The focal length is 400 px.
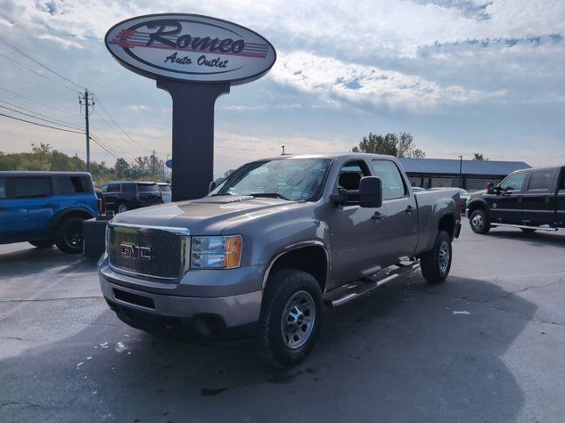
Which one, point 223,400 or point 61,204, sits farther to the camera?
point 61,204

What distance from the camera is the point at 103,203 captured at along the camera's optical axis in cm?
1110

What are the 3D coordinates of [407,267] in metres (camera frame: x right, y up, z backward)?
(1.75, -0.79, -5.61)

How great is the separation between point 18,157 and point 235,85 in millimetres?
77237

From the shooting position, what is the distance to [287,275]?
341 centimetres

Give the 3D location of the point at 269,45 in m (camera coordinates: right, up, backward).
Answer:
(-0.36, 4.60, -11.10)

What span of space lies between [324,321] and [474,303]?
87.8 inches

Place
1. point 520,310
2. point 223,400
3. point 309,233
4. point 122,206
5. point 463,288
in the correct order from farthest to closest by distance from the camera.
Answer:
point 122,206 → point 463,288 → point 520,310 → point 309,233 → point 223,400

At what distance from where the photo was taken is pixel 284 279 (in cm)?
336

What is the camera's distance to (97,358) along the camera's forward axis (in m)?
3.76

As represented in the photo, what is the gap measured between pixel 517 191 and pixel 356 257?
9612mm

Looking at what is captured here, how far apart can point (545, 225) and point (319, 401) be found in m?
11.3

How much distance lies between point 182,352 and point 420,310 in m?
3.02

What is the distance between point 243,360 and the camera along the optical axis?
373 cm

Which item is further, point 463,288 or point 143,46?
point 143,46

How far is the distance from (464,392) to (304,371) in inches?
50.7

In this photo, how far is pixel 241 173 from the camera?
16.8ft

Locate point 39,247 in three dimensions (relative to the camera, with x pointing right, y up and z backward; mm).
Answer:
(-6038, -887, -9962)

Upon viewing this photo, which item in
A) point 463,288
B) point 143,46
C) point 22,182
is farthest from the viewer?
point 143,46

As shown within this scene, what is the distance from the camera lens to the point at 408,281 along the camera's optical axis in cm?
662

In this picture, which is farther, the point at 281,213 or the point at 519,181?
the point at 519,181

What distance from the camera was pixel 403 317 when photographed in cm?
488

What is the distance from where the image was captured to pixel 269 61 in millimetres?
11089
